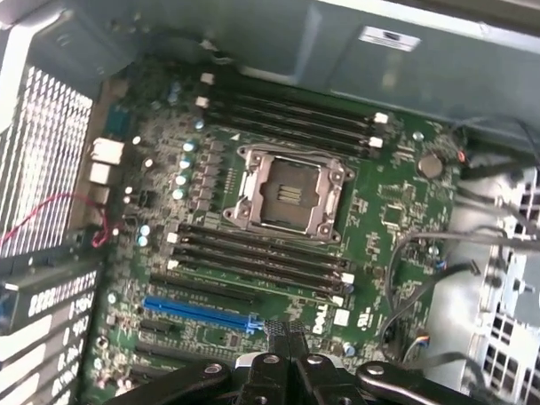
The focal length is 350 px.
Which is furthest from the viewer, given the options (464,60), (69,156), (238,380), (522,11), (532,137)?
(532,137)

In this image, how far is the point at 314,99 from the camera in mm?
308

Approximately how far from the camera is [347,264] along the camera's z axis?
0.291m

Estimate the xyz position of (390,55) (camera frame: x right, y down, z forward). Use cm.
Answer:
(7.5, -9.1, 21.6)

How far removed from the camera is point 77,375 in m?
0.300

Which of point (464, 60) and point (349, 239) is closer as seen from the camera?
point (464, 60)

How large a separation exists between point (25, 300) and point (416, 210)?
0.973ft

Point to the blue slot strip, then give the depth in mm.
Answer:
(199, 313), 297 mm

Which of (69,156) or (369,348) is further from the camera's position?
(369,348)

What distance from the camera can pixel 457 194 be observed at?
12.79 inches

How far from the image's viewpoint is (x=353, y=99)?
0.305 m

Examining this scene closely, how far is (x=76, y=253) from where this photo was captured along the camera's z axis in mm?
285

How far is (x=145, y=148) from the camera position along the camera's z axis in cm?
30.5

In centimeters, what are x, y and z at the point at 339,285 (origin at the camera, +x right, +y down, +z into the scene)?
(6.0, 7.1, 29.9)

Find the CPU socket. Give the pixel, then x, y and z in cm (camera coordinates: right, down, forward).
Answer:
[289,193], at (1.7, -0.8, 30.5)

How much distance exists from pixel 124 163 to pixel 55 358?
157 millimetres

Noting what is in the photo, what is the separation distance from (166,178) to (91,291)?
114 millimetres

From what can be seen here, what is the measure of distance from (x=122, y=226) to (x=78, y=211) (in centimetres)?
3.7

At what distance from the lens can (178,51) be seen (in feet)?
0.916
